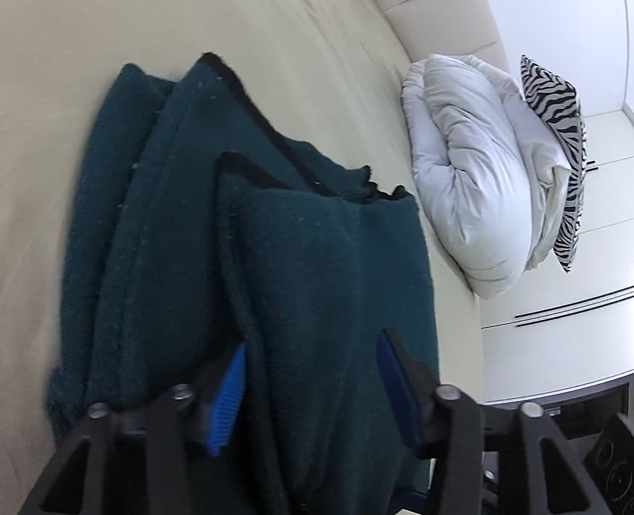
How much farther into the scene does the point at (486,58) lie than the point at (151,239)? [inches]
~44.7 inches
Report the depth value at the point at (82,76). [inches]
~3.3 inches
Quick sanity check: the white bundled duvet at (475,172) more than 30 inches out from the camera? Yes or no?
no
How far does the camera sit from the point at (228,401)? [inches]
~3.1 inches
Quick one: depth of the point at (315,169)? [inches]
~8.4 inches
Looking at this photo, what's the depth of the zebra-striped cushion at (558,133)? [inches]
~18.0 inches
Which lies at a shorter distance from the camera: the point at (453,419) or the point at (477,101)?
the point at (453,419)
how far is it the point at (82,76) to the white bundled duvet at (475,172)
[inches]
~22.9 inches
